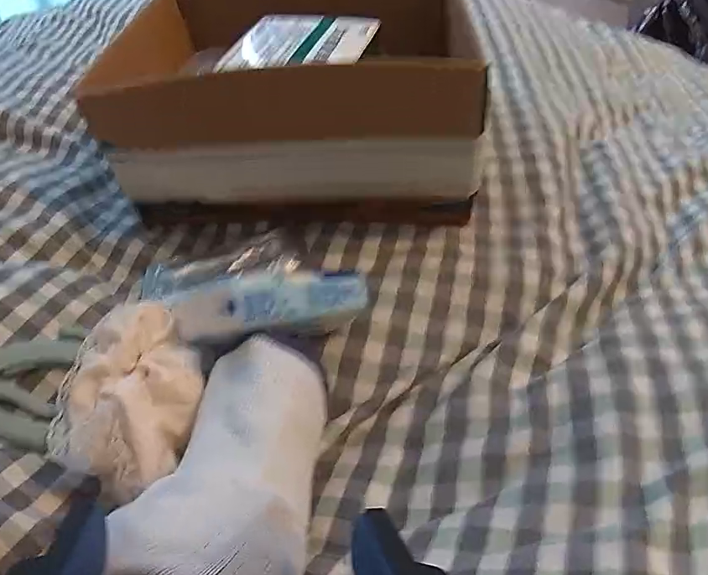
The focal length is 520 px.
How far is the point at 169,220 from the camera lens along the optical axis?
32.0cm

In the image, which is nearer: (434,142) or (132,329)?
(132,329)

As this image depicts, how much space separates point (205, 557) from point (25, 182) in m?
0.291

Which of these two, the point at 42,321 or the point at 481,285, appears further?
the point at 481,285

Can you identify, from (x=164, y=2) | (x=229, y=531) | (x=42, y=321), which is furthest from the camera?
(x=164, y=2)

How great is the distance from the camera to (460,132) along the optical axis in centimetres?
25.6

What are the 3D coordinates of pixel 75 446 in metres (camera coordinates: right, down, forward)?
(-0.103, 0.058, 0.165)

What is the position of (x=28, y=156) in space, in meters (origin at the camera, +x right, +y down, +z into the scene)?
(-0.239, -0.112, 0.331)

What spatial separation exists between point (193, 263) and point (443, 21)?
0.275 m

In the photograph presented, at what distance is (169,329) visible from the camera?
0.216m

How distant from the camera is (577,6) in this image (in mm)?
1587

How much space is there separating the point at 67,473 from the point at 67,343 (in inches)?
2.58

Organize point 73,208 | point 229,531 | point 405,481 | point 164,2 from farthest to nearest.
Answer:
point 164,2
point 73,208
point 405,481
point 229,531

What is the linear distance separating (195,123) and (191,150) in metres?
0.019

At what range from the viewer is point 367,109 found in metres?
0.249

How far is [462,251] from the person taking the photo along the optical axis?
0.292 metres

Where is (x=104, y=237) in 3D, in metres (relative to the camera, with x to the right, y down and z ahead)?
(-0.158, -0.037, 0.306)

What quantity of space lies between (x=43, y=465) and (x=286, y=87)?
0.209 meters

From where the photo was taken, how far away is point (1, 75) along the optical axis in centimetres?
39.8

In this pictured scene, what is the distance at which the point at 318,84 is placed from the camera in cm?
23.8

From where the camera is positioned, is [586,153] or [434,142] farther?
[586,153]

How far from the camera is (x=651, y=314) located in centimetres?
23.0

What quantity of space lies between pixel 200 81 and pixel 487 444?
0.691ft
